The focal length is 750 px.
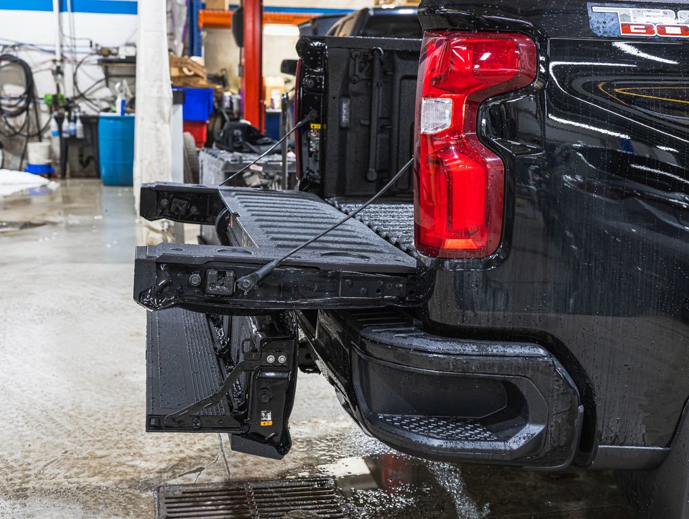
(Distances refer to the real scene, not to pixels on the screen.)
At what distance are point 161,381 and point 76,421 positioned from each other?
123 cm

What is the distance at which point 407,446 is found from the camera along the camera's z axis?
170 centimetres

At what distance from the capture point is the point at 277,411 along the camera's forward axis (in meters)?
1.98

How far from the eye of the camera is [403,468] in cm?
291

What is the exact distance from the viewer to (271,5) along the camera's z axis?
875 inches

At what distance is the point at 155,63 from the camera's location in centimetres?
659

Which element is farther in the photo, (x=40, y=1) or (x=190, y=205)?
(x=40, y=1)

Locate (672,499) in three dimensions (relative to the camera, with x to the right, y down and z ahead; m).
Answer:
(0.78, 0.57, 1.79)

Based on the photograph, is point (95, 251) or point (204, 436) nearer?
point (204, 436)

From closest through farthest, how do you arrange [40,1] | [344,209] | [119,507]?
[119,507] < [344,209] < [40,1]

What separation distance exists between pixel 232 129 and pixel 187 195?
3713 mm

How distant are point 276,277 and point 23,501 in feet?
4.82

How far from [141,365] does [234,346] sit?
64.0 inches

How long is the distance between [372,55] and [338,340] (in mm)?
1603

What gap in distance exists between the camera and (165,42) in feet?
22.0

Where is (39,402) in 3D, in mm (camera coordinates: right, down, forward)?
(-1380, 646, 3404)

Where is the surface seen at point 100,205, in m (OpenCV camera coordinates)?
(-3.18, -0.70, 9.82)

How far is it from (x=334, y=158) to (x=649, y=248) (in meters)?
1.75

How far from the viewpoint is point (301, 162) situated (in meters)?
3.32

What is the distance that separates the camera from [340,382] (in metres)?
1.93

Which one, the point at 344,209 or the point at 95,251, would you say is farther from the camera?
the point at 95,251

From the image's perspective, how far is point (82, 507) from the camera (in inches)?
100

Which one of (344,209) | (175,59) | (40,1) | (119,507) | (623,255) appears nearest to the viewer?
(623,255)
